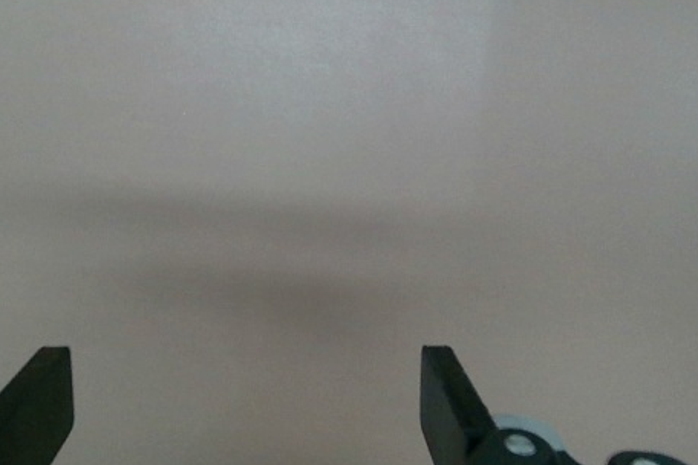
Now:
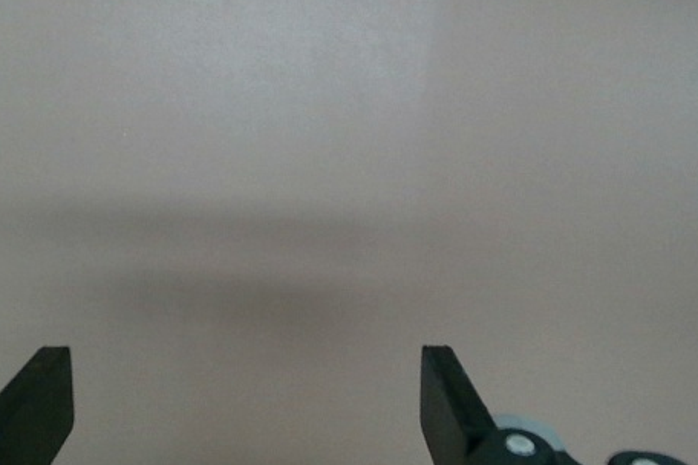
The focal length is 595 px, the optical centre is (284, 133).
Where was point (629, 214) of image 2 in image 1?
[690, 209]
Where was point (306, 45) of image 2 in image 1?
[365, 29]
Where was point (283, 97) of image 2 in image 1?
[341, 80]
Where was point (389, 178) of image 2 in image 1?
[444, 164]
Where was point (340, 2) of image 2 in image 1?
out of view
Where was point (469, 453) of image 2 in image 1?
on the gripper
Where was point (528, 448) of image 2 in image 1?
on the gripper
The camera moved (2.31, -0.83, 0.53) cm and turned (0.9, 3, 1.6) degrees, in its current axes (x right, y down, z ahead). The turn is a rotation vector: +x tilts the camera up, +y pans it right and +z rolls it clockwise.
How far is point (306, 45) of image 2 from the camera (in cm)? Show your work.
Same point in image 1: (365, 29)
Lens distortion: small
Corrected for the turn = (365, 29) rotated by (-0.9, -3, -1.6) degrees = (331, 37)
Shift in x = 331 - 306 = 25 px
Pixels from centre = 331 - 284 = 47 px
Depth = (focal length · move right - pixels from centre · move ahead) / shift = (595 · 2.31 - 47 · 0.53) / 25 = (1374.45 - 24.91) / 25 = 1349.54 / 25 = 54.0 cm
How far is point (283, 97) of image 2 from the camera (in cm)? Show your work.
Same point in image 1: (341, 80)
Lens distortion: small
Corrected for the turn = (341, 80) rotated by (-0.9, -3, -1.6) degrees = (308, 88)
Shift in x = 308 - 283 = 25 px
Pixels from centre = 308 - 284 = 24 px
Depth = (focal length · move right - pixels from centre · move ahead) / shift = (595 · 2.31 - 24 · 0.53) / 25 = (1374.45 - 12.72) / 25 = 1361.73 / 25 = 54.5 cm
